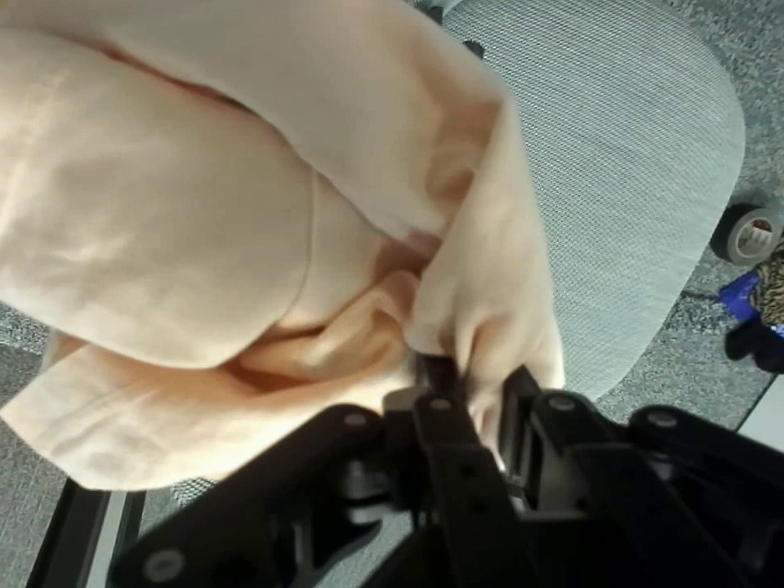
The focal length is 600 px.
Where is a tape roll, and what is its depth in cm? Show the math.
Pixel: (749, 234)
Edge pixels: (737, 265), (756, 206)
Size in pixels = sqrt((756 - 737)^2 + (265 - 206)^2) = 62 px
Physical size: about 13.6 cm
Distance = focal length * physical size / size in pixels = 600 * 13.6 / 62 = 131.6 cm
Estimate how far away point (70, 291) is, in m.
0.16
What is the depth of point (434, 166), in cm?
16.1
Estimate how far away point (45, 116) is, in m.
0.15
